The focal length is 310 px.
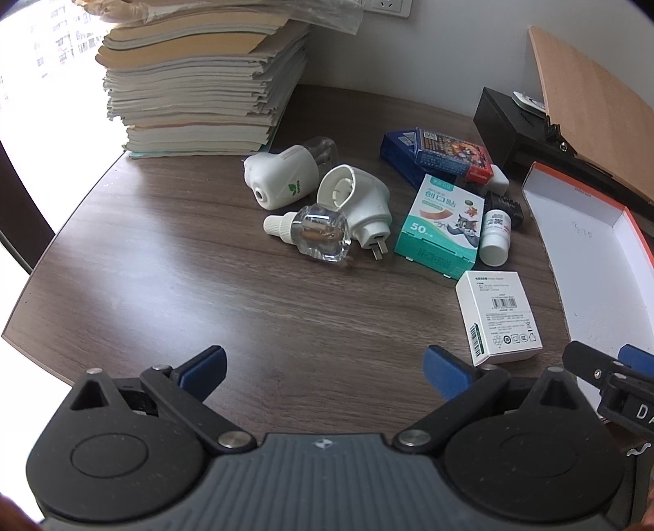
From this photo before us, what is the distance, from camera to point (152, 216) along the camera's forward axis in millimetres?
279

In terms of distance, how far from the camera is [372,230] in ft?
0.80

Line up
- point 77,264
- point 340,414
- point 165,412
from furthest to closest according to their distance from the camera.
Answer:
point 77,264, point 340,414, point 165,412

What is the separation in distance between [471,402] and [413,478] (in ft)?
0.12

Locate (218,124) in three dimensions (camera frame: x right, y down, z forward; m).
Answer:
(-0.127, -0.181, 0.308)

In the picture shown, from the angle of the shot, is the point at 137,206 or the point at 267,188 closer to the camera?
the point at 267,188

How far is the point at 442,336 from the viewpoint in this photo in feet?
0.74

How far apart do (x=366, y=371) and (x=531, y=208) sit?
1.039ft

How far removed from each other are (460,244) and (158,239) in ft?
0.91

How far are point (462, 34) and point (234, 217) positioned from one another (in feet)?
1.63

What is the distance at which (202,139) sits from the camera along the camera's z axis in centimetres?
32.5

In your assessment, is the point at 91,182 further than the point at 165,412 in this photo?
Yes

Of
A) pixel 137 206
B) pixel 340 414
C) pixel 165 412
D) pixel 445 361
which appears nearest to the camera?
pixel 165 412

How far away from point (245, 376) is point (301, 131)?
0.33 meters

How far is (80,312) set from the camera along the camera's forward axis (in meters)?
0.21

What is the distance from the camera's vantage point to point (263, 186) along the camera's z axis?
25.3 centimetres

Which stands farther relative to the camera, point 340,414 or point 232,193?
point 232,193

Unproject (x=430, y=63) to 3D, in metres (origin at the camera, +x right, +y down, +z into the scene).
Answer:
(0.187, -0.390, 0.426)

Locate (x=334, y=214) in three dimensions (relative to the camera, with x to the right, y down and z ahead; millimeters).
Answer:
(6, -49, 229)

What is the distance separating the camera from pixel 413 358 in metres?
0.21

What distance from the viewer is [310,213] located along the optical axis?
0.751 ft

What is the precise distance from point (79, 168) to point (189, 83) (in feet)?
0.81

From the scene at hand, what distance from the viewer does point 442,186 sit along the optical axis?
11.28 inches
